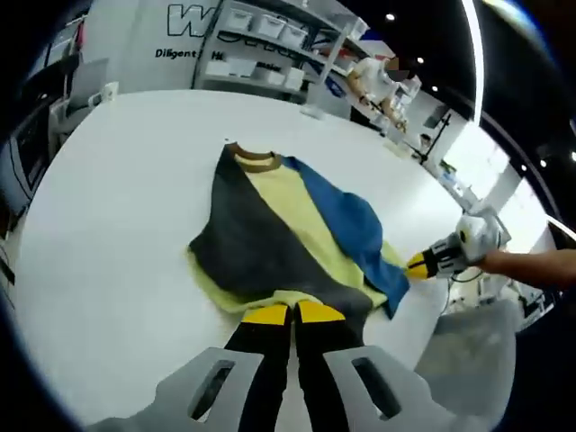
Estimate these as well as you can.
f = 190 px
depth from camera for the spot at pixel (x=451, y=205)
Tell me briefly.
About 40.7 in.
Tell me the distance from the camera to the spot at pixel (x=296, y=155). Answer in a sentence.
I'd estimate 19.1 in.
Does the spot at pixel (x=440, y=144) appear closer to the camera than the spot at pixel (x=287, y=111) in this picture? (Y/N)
N.
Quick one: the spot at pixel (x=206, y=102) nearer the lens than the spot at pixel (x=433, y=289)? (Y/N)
N.
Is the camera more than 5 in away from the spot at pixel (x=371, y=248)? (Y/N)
Y.
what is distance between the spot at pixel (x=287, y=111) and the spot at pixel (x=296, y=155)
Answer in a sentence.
It comes to 19.9 in.
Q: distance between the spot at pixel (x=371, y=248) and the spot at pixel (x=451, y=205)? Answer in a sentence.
They're about 50.5 in apart.
